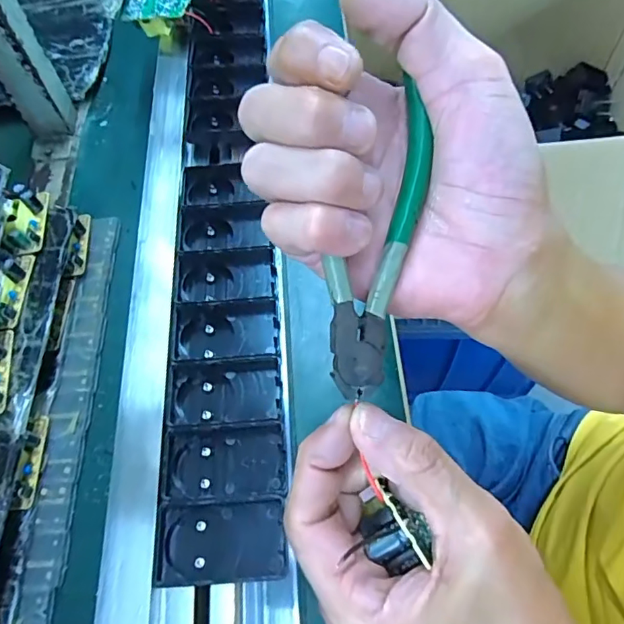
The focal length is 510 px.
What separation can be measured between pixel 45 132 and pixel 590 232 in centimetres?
60.9

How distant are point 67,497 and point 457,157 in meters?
0.339

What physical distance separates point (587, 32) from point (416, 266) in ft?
2.899

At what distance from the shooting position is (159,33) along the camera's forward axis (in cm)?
49.9

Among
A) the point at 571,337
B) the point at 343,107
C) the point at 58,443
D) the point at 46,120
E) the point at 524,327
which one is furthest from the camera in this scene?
the point at 46,120

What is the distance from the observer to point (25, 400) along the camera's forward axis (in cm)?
35.1

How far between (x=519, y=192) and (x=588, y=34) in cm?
86.7

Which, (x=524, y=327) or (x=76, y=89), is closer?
(x=524, y=327)

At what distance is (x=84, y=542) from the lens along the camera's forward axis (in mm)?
353

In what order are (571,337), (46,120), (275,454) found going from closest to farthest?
(571,337), (275,454), (46,120)

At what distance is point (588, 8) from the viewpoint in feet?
2.637

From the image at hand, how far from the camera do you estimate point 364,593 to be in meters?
0.183

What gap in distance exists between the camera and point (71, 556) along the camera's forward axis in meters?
0.345

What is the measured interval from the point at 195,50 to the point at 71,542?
1.426 feet

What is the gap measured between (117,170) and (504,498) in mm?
481

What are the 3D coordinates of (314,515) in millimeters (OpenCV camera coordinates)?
(1, 76, 189)

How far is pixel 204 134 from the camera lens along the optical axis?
0.435 m

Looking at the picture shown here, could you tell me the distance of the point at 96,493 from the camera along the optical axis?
36.7 cm

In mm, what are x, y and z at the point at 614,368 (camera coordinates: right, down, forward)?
(181, 34, 302)

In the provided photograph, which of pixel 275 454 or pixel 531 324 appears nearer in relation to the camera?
pixel 531 324

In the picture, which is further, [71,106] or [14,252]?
[71,106]

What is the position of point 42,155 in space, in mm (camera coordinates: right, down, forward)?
(-276, -161, 519)

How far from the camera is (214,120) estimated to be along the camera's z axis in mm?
449
